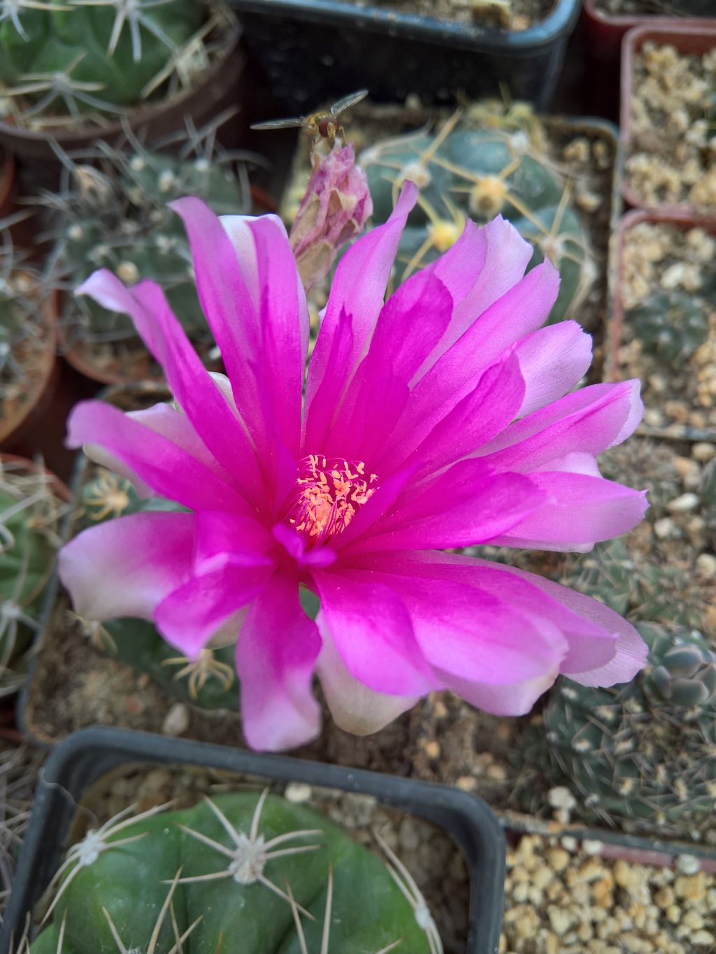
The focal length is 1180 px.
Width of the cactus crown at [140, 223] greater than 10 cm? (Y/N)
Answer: N
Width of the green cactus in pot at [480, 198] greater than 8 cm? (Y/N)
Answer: N
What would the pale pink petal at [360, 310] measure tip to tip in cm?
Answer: I'd put the pale pink petal at [360, 310] at 3.6 cm.
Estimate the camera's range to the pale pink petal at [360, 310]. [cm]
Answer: Roughly 15.2 cm.
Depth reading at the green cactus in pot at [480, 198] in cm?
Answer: That's 21.5 cm.
